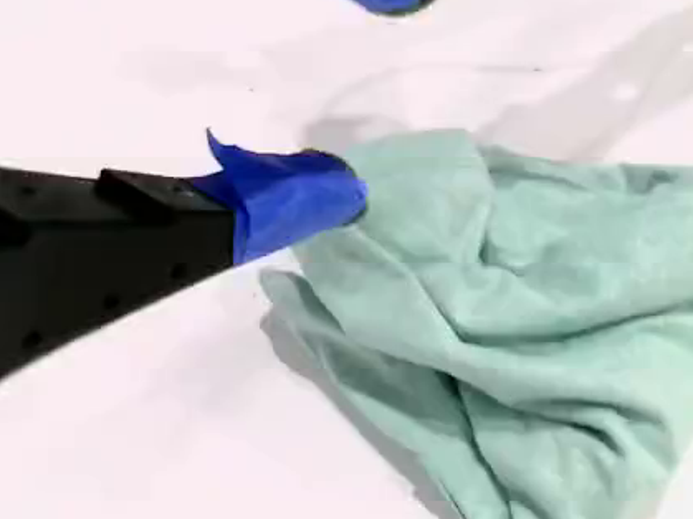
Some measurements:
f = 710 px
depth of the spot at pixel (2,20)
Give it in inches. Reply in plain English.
Roughly 19.0 in from the viewpoint.

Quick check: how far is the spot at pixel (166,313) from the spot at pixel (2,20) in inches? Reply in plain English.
Best guess: 12.9 in.

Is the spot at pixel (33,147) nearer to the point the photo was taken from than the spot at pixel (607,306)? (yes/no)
no

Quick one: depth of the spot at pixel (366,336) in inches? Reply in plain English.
It's about 7.8 in away.

